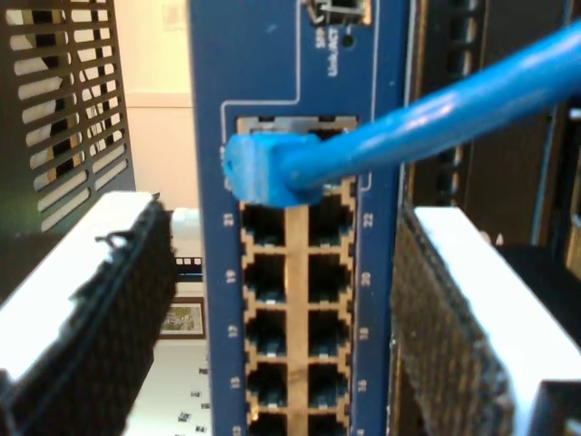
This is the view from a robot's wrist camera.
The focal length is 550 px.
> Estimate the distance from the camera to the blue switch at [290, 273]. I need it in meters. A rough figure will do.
Roughly 0.13 m from the viewpoint.
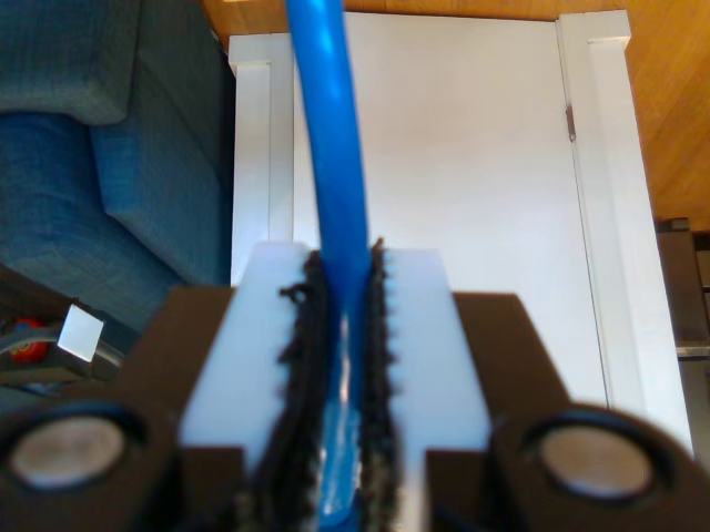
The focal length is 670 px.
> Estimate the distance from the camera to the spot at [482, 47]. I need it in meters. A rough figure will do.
Roughly 2.10 m from the viewpoint.
